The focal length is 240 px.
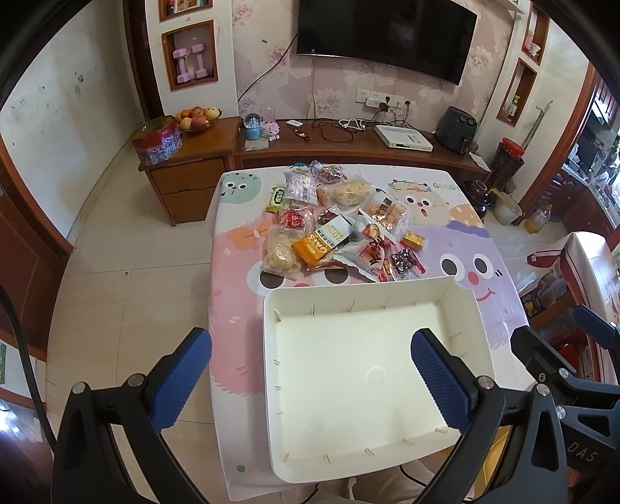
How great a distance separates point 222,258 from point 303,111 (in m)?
1.290

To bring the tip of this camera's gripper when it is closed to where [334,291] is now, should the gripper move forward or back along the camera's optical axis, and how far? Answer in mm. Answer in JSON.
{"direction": "forward", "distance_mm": 189}

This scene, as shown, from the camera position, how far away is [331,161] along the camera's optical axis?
1202 millimetres

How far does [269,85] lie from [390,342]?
4.698ft

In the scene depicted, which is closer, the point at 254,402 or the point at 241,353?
the point at 254,402

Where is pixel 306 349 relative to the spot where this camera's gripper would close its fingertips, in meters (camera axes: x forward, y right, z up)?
(0.208, -0.003, -0.093)

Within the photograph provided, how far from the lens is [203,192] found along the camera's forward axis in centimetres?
111.9

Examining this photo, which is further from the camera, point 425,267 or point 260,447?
point 425,267

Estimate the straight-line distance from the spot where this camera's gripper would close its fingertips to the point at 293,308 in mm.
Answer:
216

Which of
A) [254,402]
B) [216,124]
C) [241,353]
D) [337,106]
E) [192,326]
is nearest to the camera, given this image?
[254,402]

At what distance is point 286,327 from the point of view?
1.159 feet

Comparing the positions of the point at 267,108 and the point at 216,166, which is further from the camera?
the point at 267,108

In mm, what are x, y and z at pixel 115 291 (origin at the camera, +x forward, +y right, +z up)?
(1024, -1104, -162)

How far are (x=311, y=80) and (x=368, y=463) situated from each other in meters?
1.593

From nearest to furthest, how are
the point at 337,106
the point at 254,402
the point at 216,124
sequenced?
the point at 254,402
the point at 216,124
the point at 337,106

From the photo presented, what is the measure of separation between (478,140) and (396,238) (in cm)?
173.2

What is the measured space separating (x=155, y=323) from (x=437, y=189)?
49.95 inches

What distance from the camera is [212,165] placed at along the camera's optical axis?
984mm

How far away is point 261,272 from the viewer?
0.407m

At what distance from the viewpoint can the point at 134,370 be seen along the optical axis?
2.702 feet

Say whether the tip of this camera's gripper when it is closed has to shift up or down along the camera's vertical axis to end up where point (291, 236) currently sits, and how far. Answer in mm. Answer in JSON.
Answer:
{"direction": "up", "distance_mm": 81}

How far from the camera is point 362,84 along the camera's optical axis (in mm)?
1138

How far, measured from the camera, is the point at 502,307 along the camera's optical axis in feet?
1.257

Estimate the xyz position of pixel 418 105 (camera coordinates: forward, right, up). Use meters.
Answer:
(1.248, 0.754, 1.083)

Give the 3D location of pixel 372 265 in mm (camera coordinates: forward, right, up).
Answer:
(395, 108, -4)

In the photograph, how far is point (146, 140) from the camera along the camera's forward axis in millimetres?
755

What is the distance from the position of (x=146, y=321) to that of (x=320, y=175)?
3.480 ft
